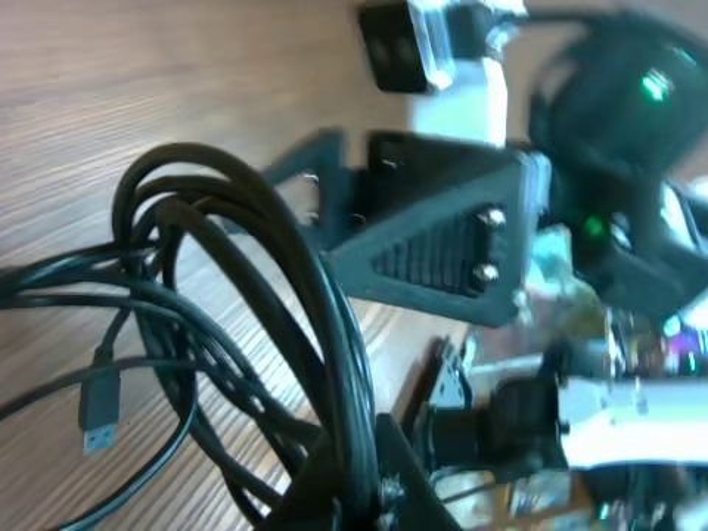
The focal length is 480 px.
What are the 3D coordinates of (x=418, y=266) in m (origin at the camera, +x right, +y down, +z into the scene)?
(0.022, 0.000, 0.164)

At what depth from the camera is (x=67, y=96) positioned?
11.43 inches

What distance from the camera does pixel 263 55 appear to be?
45.8 cm

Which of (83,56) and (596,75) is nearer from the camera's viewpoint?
(596,75)

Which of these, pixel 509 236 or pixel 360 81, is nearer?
pixel 509 236

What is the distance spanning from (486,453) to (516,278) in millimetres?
344

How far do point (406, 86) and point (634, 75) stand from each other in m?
0.102

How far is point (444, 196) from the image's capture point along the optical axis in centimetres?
15.8

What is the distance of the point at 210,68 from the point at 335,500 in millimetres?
402

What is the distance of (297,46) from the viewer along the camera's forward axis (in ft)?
1.673

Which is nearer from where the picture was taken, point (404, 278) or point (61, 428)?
point (404, 278)

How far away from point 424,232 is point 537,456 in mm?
347

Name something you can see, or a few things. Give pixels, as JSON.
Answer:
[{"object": "flat black plug", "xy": [99, 404]}]

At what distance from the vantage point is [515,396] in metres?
0.449

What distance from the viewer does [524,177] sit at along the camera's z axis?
0.527 ft

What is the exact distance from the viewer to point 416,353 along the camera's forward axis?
1.890 ft

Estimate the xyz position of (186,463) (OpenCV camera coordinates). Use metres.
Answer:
(-0.105, 0.124, 0.300)

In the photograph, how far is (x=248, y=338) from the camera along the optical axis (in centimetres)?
36.3
